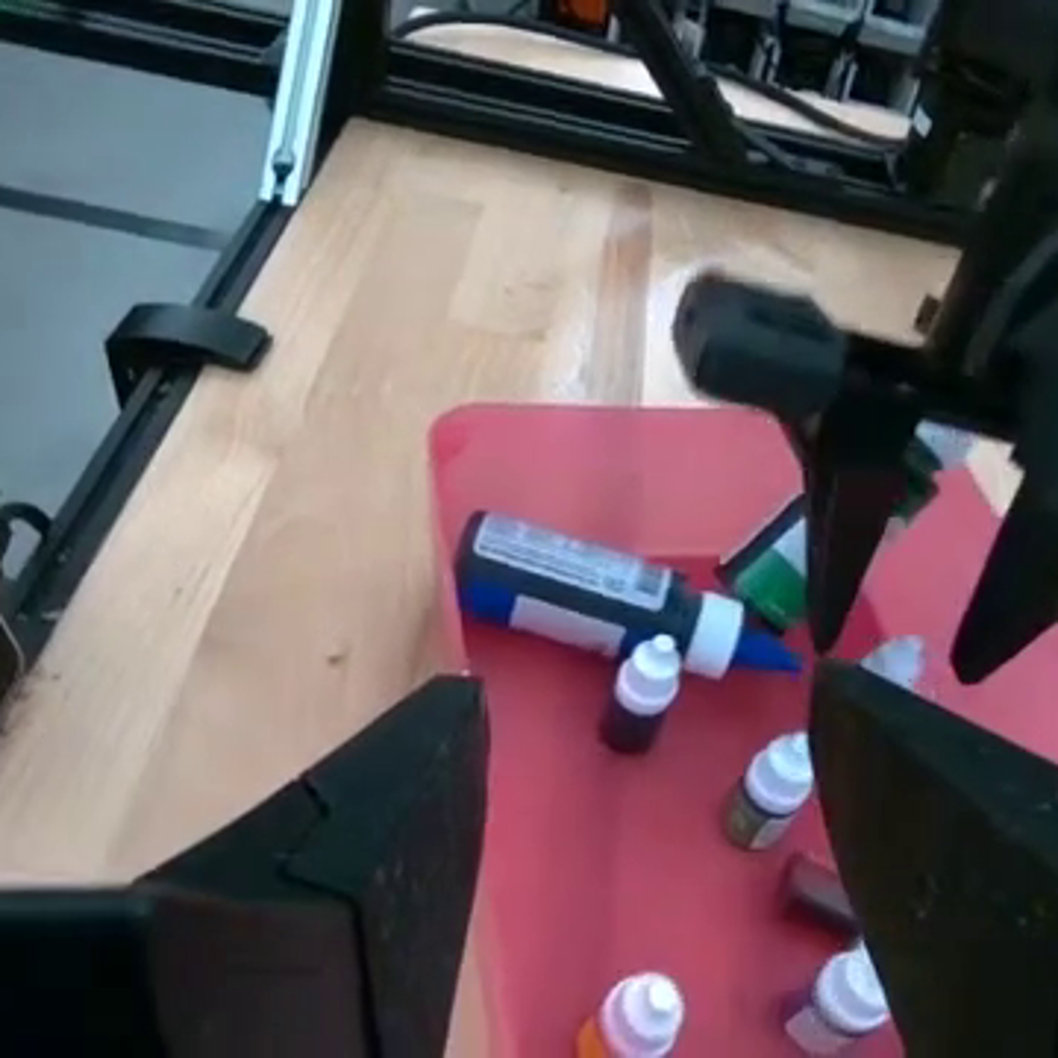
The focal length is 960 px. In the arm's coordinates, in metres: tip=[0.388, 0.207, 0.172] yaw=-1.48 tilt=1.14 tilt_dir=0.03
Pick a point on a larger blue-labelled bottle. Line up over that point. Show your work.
Larger blue-labelled bottle: pixel (571, 577)
Spot straight below the gripper: below the picture
Error right in the picture ≈ 0.010 m
Error up in the picture ≈ 0.139 m
Picture right, in the arm's axes = (cos(yaw), sin(yaw)) = (cos(-1.48), sin(-1.48)) = (0.091, -0.996)
Picture up, in the arm's axes = (-sin(yaw), cos(yaw)) = (0.996, 0.091)
Move = error right × picture right + error up × picture up = 0.010 × (0.091, -0.996) + 0.139 × (0.996, 0.091) = (0.139, 0.003) m
Target = tip + move = (0.388, 0.207) + (0.139, 0.003) = (0.527, 0.210) m
Distance to move = √(0.139² + 0.003²) = 0.139 m
Lined up before the move (within 0.02 m)? 0.139 ≥ 0.02, so no
